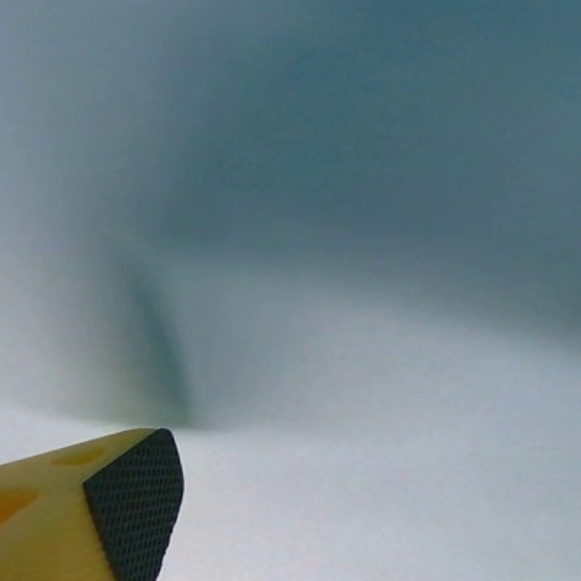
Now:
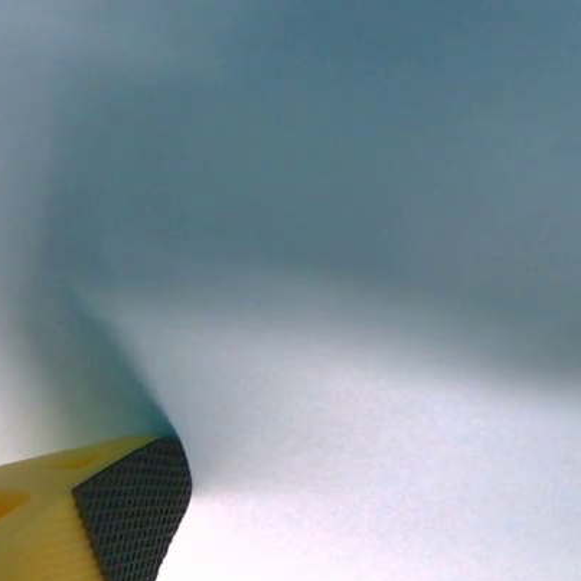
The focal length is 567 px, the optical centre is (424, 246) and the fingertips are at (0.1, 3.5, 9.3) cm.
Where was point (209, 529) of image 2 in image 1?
[217, 490]
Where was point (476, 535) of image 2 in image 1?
[461, 498]
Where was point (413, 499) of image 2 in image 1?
[403, 461]
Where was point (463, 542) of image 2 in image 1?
[448, 506]
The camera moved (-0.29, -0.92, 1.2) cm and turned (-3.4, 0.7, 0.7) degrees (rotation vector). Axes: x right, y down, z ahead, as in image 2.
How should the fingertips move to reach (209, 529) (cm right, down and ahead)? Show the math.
Match in image 1: (217, 490)
Lens distortion: small
Without the rotation = (217, 490) rotated by (3.4, -0.7, -0.7) degrees = (217, 455)
Disparity in y = 455 - 529 = -74 px
Pixels from centre = 455 - 246 = 209 px
Depth = (focal length * move down - pixels from centre * move ahead) / disparity = (567 * (-0.92) - 209 * 1.2) / (-74) = (-521.64 - 250.8) / (-74) = -772.44 / (-74) = 10.4 cm
Right of the camera = (x - centre x) * depth / focal length = (209 - 424) * 10.4 / 567 = -3.9 cm
Down from the camera = (y - centre y) * depth / focal length = (529 - 246) * 10.4 / 567 = 5.2 cm
From the fingertips = (right, down, depth) - fingertips = (-3.9, 5.2, 10.4) - (0.1, 3.5, 9.3) = (-4.0, 1.7, 1.1) cm
Between the fingers? no
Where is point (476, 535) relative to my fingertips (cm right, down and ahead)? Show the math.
Match in image 1: (461, 498)
Lens distortion: small
Without the rotation = (461, 498) rotated by (3.4, -0.7, -0.7) degrees = (456, 458)
Disparity in y = 458 - 535 = -77 px
Pixels from centre = 458 - 246 = 212 px
Depth = (focal length * move down - pixels from centre * move ahead) / disparity = (567 * (-0.92) - 212 * 1.2) / (-77) = (-521.64 - 254.4) / (-77) = -776.04 / (-77) = 10.1 cm
Right of the camera = (x - centre x) * depth / focal length = (476 - 424) * 10.1 / 567 = 0.9 cm
Down from the camera = (y - centre y) * depth / focal length = (535 - 246) * 10.1 / 567 = 5.1 cm
From the fingertips = (right, down, depth) - fingertips = (0.9, 5.1, 10.1) - (0.1, 3.5, 9.3) = (0.8, 1.6, 0.8) cm
Between the fingers? no
